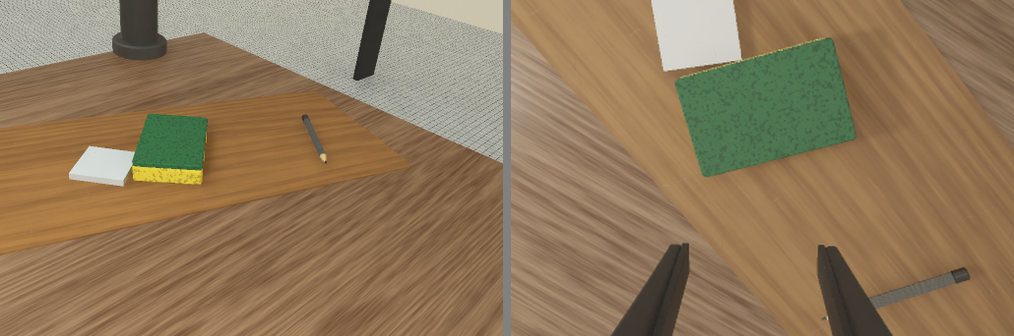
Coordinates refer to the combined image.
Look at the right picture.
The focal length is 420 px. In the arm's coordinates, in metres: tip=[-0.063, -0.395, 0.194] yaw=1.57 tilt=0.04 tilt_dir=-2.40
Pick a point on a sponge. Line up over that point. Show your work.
Sponge: pixel (766, 107)
Spot straight below the gripper: (761, 118)
Gap right in the image ≈ 0.004 m
Gap up in the image ≈ 0.007 m
Image right, in the arm's axes = (cos(yaw), sin(yaw)) = (cos(1.57), sin(1.57)) = (0.001, 1.000)
Image up, in the arm's axes = (-sin(yaw), cos(yaw)) = (-1.000, 0.001)
Move = gap right × image right + gap up × image up = 0.004 × (0.001, 1.000) + 0.007 × (-1.000, 0.001) = (-0.007, 0.004) m
Target = tip + move = (-0.063, -0.395) + (-0.007, 0.004) = (-0.070, -0.391) m
Distance to move = √((-0.007)² + 0.004²) = 0.008 m
Lined up before the move (within 0.02 m)? 0.008 < 0.02, so yes
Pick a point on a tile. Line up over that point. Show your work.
Tile: pixel (696, 24)
Spot straight below the gripper: (761, 118)
Gap right in the image ≈ -0.046 m
Gap up in the image ≈ 0.064 m
Image right, in the arm's axes = (cos(yaw), sin(yaw)) = (cos(1.57), sin(1.57)) = (0.001, 1.000)
Image up, in the arm's axes = (-sin(yaw), cos(yaw)) = (-1.000, 0.001)
Move = gap right × image right + gap up × image up = -0.046 × (0.001, 1.000) + 0.064 × (-1.000, 0.001) = (-0.064, -0.046) m
Target = tip + move = (-0.063, -0.395) + (-0.064, -0.046) = (-0.127, -0.441) m
Distance to move = √((-0.064)² + (-0.046)²) = 0.079 m
Lined up before the move (within 0.02 m)? 0.079 ≥ 0.02, so no
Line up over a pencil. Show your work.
Pencil: pixel (919, 288)
Spot straight below the gripper: (761, 118)
Gap right in the image ≈ 0.123 m
Gap up in the image ≈ -0.135 m
Image right, in the arm's axes = (cos(yaw), sin(yaw)) = (cos(1.57), sin(1.57)) = (0.001, 1.000)
Image up, in the arm's axes = (-sin(yaw), cos(yaw)) = (-1.000, 0.001)
Move = gap right × image right + gap up × image up = 0.123 × (0.001, 1.000) + (-0.135) × (-1.000, 0.001) = (0.135, 0.123) m
Target = tip + move = (-0.063, -0.395) + (0.135, 0.123) = (0.072, -0.272) m
Distance to move = √(0.135² + 0.123²) = 0.183 m
Lined up before the move (within 0.02 m)? 0.183 ≥ 0.02, so no
